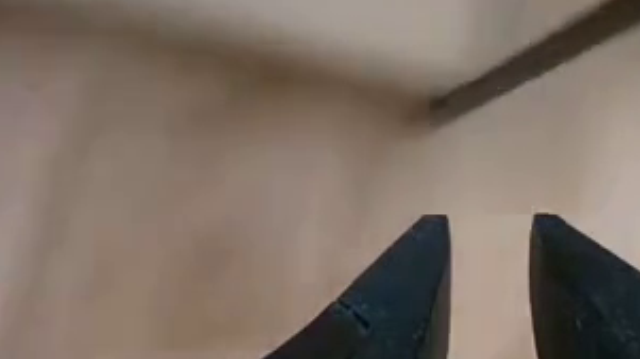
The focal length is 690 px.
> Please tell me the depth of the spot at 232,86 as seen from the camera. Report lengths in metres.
Maybe 0.231m.
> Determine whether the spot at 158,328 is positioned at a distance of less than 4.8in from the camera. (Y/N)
N
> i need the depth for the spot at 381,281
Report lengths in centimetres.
It's roughly 8.0cm from the lens.
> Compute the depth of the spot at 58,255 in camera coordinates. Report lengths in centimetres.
Roughly 21.6cm.
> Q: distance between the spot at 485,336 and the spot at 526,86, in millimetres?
Around 92mm.
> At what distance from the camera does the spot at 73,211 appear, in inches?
Approximately 8.6in.
